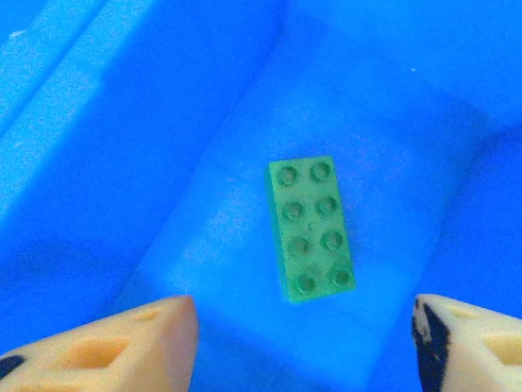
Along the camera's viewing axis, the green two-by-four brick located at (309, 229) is 169 millimeters out.
